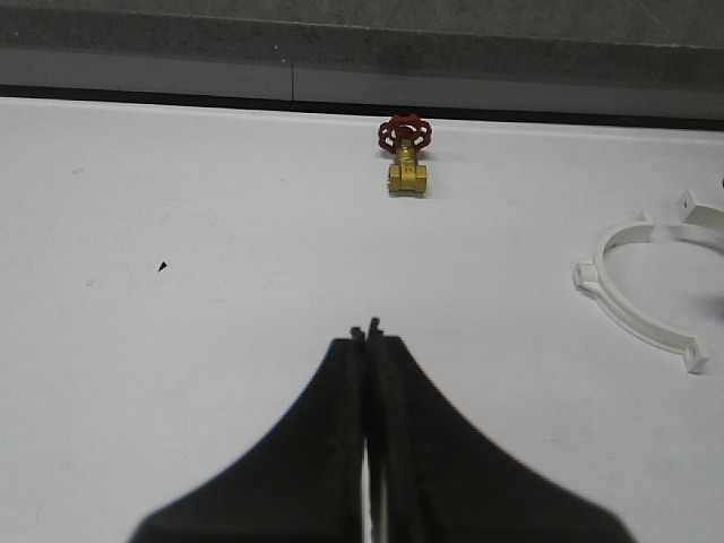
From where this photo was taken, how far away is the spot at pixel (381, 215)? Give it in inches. 19.3 in
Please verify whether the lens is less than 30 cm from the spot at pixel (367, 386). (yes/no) Yes
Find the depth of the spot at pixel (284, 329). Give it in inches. 15.6 in
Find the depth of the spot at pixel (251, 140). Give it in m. 0.556 m
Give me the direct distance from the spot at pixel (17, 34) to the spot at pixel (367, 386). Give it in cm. 58.9 cm
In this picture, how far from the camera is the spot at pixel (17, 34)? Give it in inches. 21.2 in
